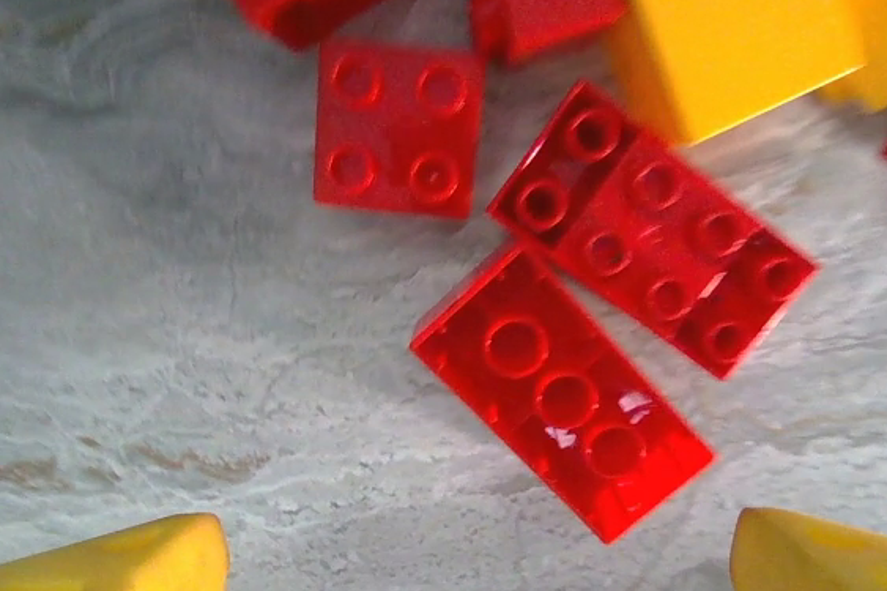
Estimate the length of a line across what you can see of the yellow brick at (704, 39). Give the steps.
Actual size ≈ 4.3 cm
Endpoints: (608, 39), (857, 39)
Size in pixels = 857 - 608 = 249 px
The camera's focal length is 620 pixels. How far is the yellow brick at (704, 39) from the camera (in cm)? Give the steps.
Depth = focal length · actual size / size in pixels = 620 · 4.3 / 249 = 10.7 cm
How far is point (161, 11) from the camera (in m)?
0.13
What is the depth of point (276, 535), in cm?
16.3
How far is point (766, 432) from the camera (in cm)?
15.7
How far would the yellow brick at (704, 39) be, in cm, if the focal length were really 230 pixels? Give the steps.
Depth = focal length · actual size / size in pixels = 230 · 4.3 / 249 = 4.0 cm
